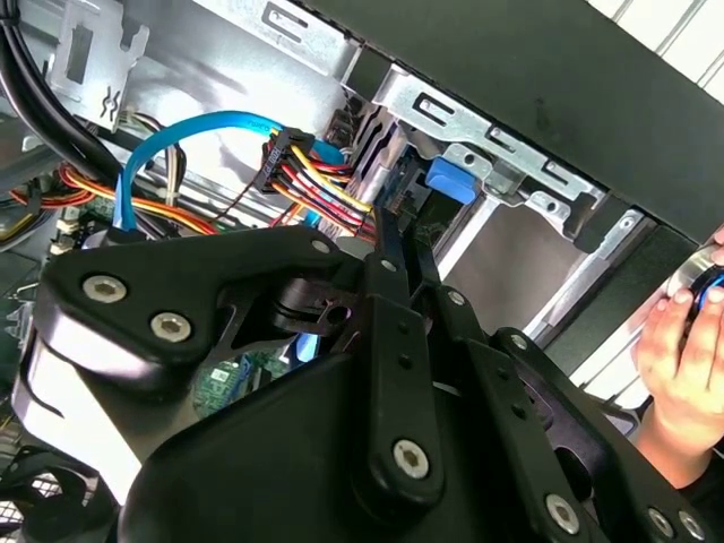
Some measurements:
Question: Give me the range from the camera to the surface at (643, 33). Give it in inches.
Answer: 11.0 in.

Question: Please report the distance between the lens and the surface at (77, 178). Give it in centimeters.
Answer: 20.8 cm.

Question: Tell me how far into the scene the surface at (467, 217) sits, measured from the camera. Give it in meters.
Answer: 0.164 m.

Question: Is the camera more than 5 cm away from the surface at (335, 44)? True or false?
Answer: True.

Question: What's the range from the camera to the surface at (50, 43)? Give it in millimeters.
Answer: 254 mm.

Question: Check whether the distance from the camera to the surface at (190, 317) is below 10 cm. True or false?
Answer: True.

